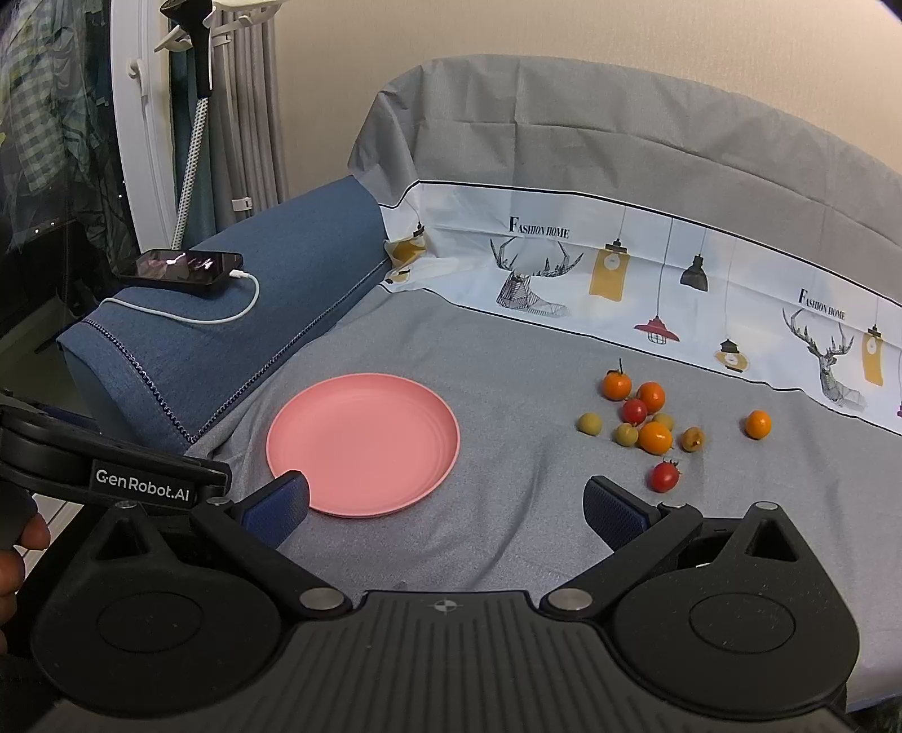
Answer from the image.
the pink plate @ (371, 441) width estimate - 20.0 cm
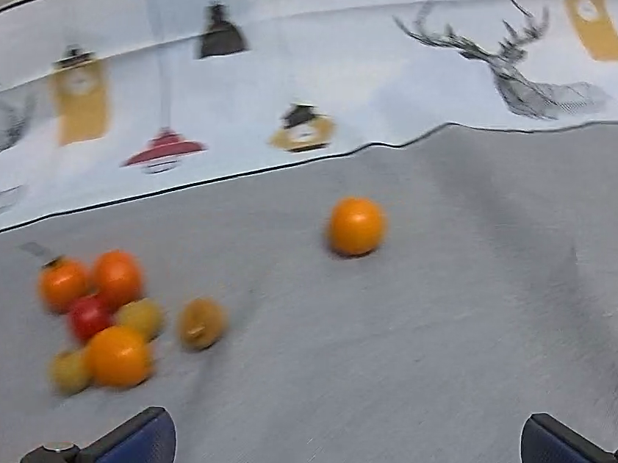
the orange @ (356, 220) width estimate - 3.9 cm
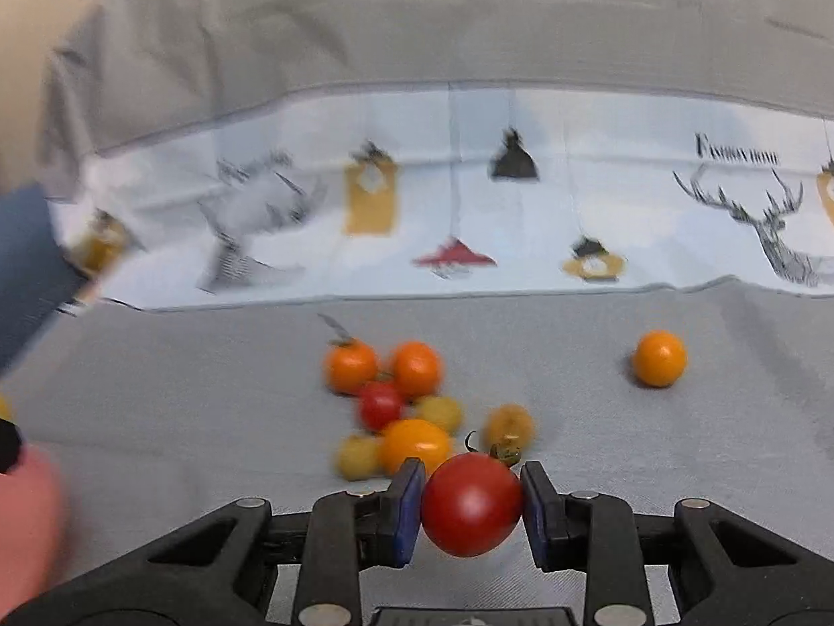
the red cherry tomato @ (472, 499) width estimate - 2.8 cm
